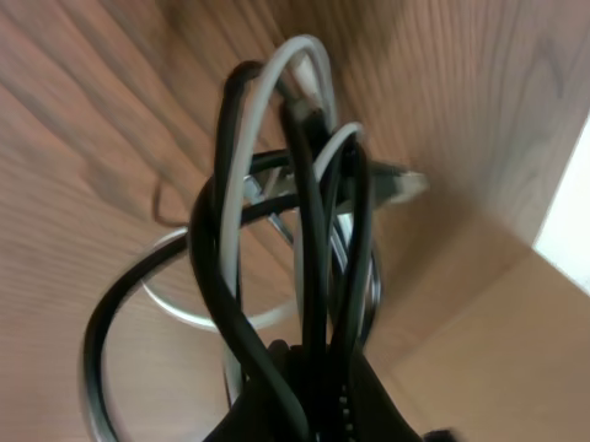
The spot at pixel (32, 44) or the spot at pixel (389, 48): which one is farther away from the camera?
spot at pixel (389, 48)
Which has the larger depth value, the spot at pixel (44, 86) or the spot at pixel (433, 46)?
spot at pixel (433, 46)
How far is the spot at pixel (412, 296) beyond the spot at pixel (509, 152) as seen from the camera? Use cm. Leave out the unit.
16.9
Is the separation between the spot at pixel (49, 252) and the camera under 40cm?
Yep
